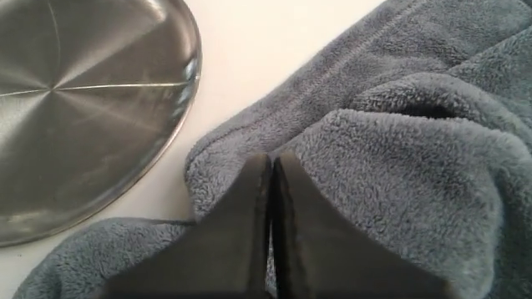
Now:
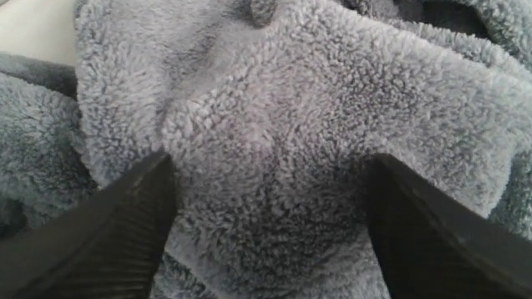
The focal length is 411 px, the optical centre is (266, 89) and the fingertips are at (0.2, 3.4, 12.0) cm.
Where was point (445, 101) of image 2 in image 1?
[427, 147]
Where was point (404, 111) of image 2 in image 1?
[407, 160]
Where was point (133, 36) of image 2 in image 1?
[225, 172]
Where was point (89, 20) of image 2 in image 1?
[197, 167]
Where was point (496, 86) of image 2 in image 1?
[456, 130]
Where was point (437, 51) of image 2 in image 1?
[415, 119]
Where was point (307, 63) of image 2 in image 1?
[338, 142]
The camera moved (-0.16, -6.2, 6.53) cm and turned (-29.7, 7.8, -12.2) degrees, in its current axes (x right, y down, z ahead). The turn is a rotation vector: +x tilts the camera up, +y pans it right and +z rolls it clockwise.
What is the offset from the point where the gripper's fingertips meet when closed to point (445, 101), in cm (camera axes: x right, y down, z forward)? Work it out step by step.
Same point in image 1: (427, 147)
Lens distortion: small
With the camera's turn undone = (427, 147) rotated by (29.7, -7.8, 12.2) degrees = (378, -42)
Shift in y = -42 - 101 = -143 px
Pixels from centre = -42 - 89 = -131 px
Depth = (focal length * move down - pixels from centre * move ahead) / shift = (411 * (-6.2) - (-131) * 6.53) / (-143) = (-2548.2 - (-855.43)) / (-143) = -1692.77 / (-143) = 11.8 cm
Right of the camera = (x - centre x) * depth / focal length = (445 - 266) * 11.8 / 411 = 5.1 cm
Down from the camera = (y - centre y) * depth / focal length = (101 - 89) * 11.8 / 411 = 0.3 cm
Offset = (right, down, depth) - fingertips = (5.1, 0.3, 11.8) - (0.2, 3.4, 12.0) = (4.9, -3.1, -0.2) cm
Between the fingers? no
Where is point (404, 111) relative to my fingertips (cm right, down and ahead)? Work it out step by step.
Same point in image 1: (407, 160)
Lens distortion: small
With the camera's turn undone = (407, 160) rotated by (29.7, -7.8, 12.2) degrees = (355, -34)
Shift in y = -34 - 111 = -145 px
Pixels from centre = -34 - 89 = -123 px
Depth = (focal length * move down - pixels from centre * move ahead) / shift = (411 * (-6.2) - (-123) * 6.53) / (-145) = (-2548.2 - (-803.19)) / (-145) = -1745.01 / (-145) = 12.0 cm
Right of the camera = (x - centre x) * depth / focal length = (404 - 266) * 12.0 / 411 = 4.0 cm
Down from the camera = (y - centre y) * depth / focal length = (111 - 89) * 12.0 / 411 = 0.6 cm
Offset = (right, down, depth) - fingertips = (4.0, 0.6, 12.0) - (0.2, 3.4, 12.0) = (3.8, -2.8, 0.0) cm
Between the fingers? no
